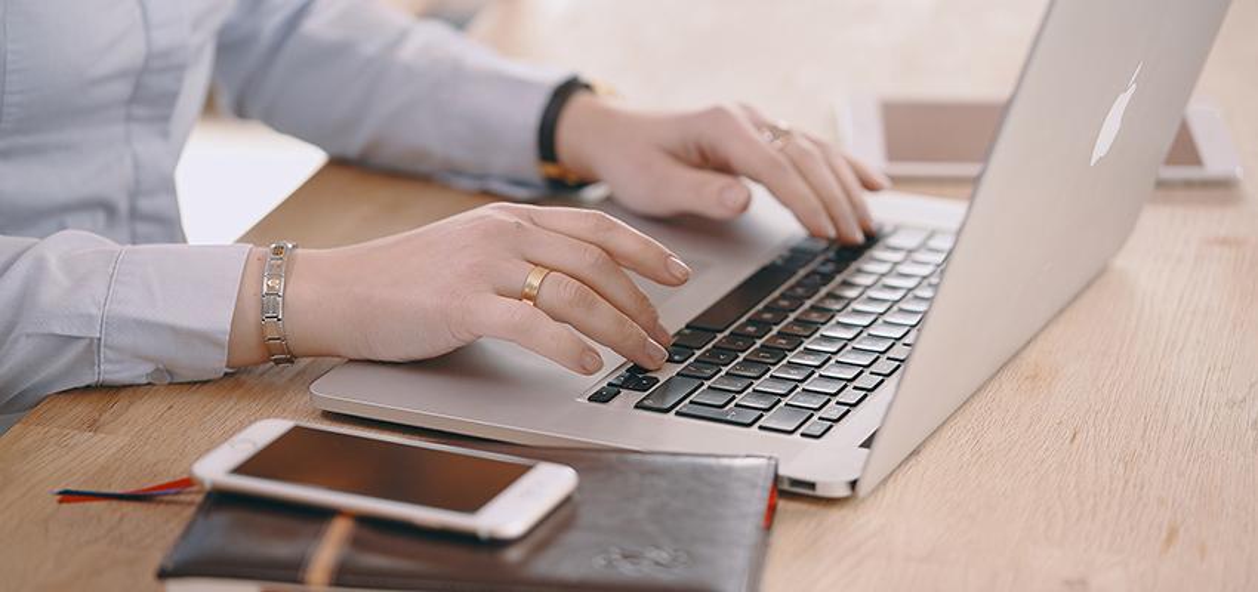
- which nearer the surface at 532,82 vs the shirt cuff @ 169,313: shirt cuff @ 169,313
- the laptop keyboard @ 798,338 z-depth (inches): 40.1
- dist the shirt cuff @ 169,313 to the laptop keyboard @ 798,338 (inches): 10.9
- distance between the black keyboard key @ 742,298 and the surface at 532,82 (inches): 10.6
